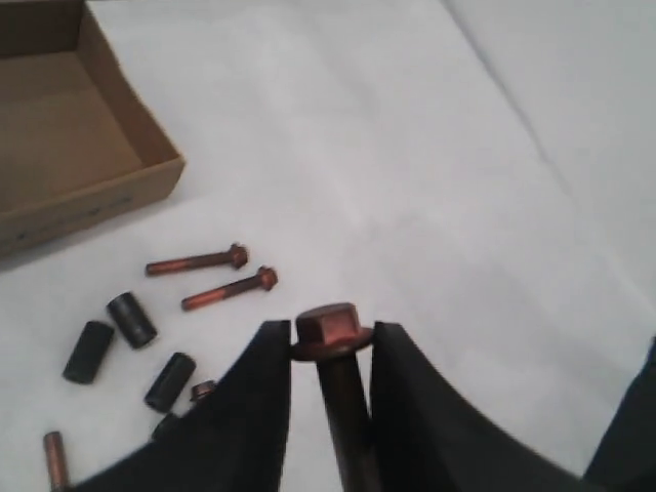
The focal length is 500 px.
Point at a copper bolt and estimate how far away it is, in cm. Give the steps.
Pixel: (264, 279)
Edges: (185, 299), (276, 275)
Span in pixels = √((276 − 185)² + (299 − 275)²) = 94 px
Physical span ≈ 6.8 cm
Depth = focal length × physical span ÷ span in pixels = 500 × 6.8 ÷ 94 = 36.2 cm
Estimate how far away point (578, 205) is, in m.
0.682
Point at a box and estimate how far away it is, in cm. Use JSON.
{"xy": [87, 158], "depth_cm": 35.9}
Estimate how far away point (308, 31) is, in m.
0.549
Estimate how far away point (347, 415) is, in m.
0.109
